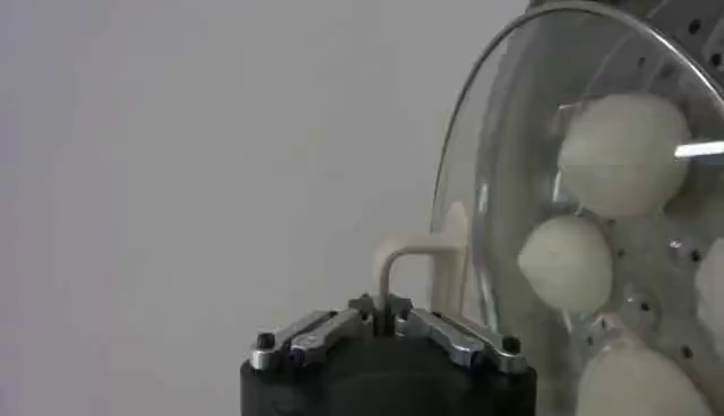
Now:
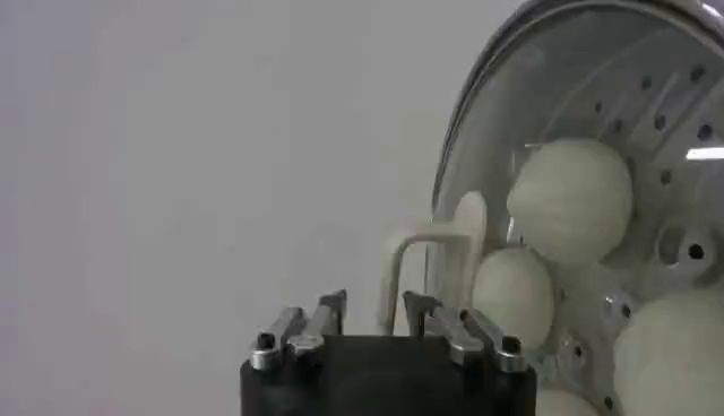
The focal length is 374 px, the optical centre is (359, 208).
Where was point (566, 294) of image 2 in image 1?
[622, 253]
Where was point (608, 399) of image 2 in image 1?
[685, 348]
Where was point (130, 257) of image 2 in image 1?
[178, 265]
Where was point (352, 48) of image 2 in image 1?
[374, 44]
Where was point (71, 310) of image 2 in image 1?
[128, 320]
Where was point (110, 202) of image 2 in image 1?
[156, 214]
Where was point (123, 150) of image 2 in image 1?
[165, 164]
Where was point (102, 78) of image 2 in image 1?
[142, 97]
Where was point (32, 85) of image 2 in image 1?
[81, 110]
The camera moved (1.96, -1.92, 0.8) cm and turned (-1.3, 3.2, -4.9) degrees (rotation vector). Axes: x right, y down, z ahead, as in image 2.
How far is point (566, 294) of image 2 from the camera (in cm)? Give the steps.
In image 1: (622, 253)
Lens distortion: small
Without the rotation = (622, 253) rotated by (1.3, -3.2, 4.9) degrees = (587, 263)
Shift in y = 263 - 294 = -31 px
Pixels from centre = 263 - 208 = 55 px
Depth = (focal length * move down - pixels from centre * move ahead) / shift = (374 * (-1.92) - 55 * 0.8) / (-31) = (-718.08 - 44) / (-31) = -762.08 / (-31) = 24.6 cm
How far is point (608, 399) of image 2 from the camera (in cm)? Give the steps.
In image 1: (685, 348)
Lens distortion: small
Without the rotation = (685, 348) rotated by (1.3, -3.2, 4.9) degrees = (636, 357)
Shift in y = 357 - 399 = -42 px
Pixels from centre = 357 - 208 = 149 px
Depth = (focal length * move down - pixels from centre * move ahead) / shift = (374 * (-1.92) - 149 * 0.8) / (-42) = (-718.08 - 119.2) / (-42) = -837.28 / (-42) = 19.9 cm
